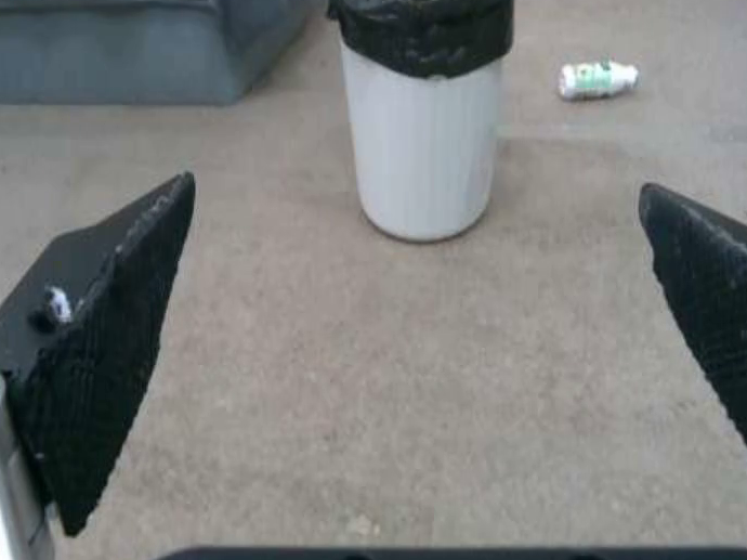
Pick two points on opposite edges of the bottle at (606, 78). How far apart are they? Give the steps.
Actual size ≈ 14.7 cm
Edge pixels: (559, 84), (638, 75)
Apparent size = sqrt((638 - 559)^2 + (84 - 75)^2) = 80 px
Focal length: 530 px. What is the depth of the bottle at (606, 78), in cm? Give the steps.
Distance = focal length * actual size / apparent size = 530 * 14.7 / 80 = 97.4 cm
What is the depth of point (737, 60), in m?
1.08
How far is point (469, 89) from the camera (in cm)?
63.1
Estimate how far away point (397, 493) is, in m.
0.47
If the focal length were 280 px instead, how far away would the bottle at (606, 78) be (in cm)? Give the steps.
Distance = focal length * actual size / apparent size = 280 * 14.7 / 80 = 51.5 cm
